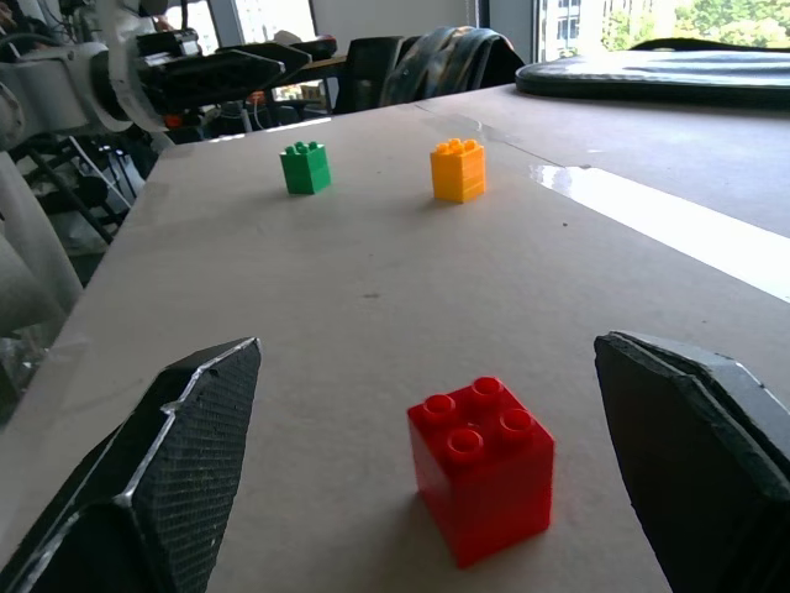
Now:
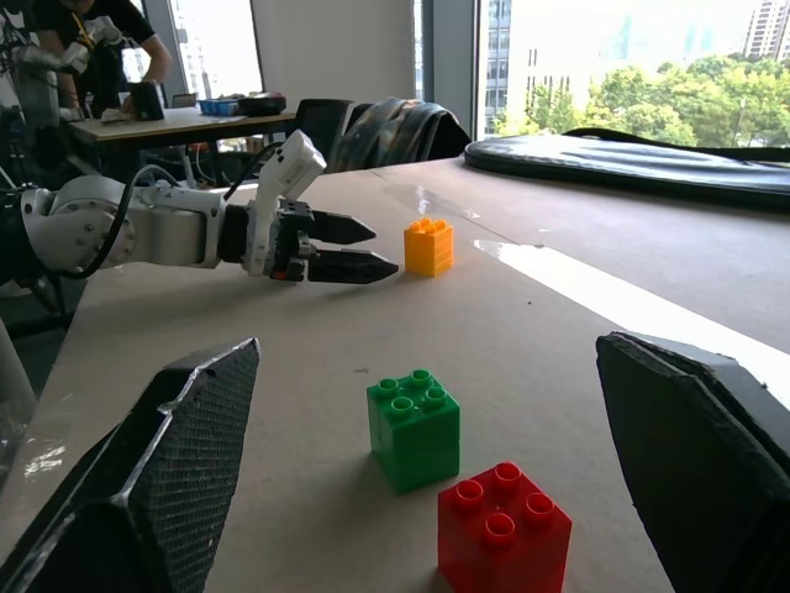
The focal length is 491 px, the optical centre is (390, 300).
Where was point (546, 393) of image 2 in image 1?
[568, 316]
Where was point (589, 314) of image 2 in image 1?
[632, 234]
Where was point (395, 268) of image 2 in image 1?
[424, 196]
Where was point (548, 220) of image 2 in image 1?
[600, 140]
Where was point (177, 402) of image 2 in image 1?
on the gripper
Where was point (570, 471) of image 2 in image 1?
[584, 397]
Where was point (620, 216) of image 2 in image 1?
[686, 132]
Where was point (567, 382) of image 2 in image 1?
[594, 304]
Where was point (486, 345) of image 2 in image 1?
[509, 268]
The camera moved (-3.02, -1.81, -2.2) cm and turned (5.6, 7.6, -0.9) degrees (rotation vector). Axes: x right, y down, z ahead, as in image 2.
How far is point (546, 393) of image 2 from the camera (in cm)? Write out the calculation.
In image 1: (568, 316)
Lens distortion: small
With the camera's turn undone = (568, 316) rotated by (-5.6, -7.6, 0.9) degrees = (498, 365)
Disparity in x = 498 − 546 = -48 px
Pixels from centre = 498 − 390 = 108 px
Depth = (focal length × move right − pixels from centre × move ahead) ÷ disparity = (491 × (-3.02) − 108 × (-2.2)) ÷ (-48) = (-1482.82 − (-237.6)) ÷ (-48) = -1245.22 ÷ (-48) = 25.9 cm
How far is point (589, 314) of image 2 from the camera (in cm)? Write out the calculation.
In image 1: (632, 234)
Lens distortion: small
With the camera's turn undone = (632, 234) rotated by (-5.6, -7.6, 0.9) degrees = (555, 288)
Disparity in x = 555 − 589 = -34 px
Pixels from centre = 555 − 390 = 165 px
Depth = (focal length × move right − pixels from centre × move ahead) ÷ disparity = (491 × (-3.02) − 165 × (-2.2)) ÷ (-34) = (-1482.82 − (-363)) ÷ (-34) = -1119.82 ÷ (-34) = 32.9 cm
